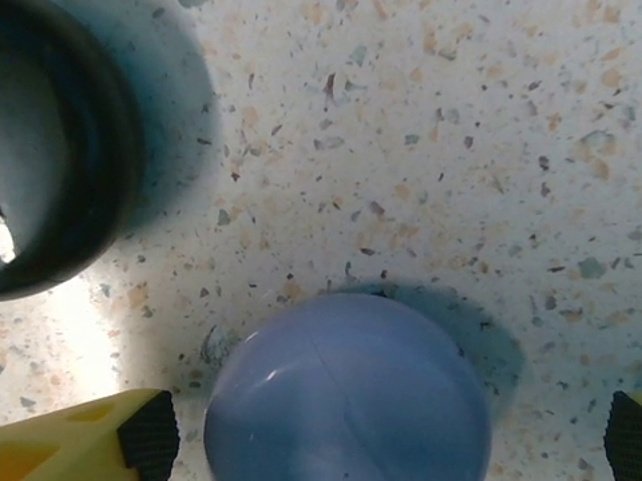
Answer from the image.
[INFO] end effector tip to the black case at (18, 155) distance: 6.8 centimetres
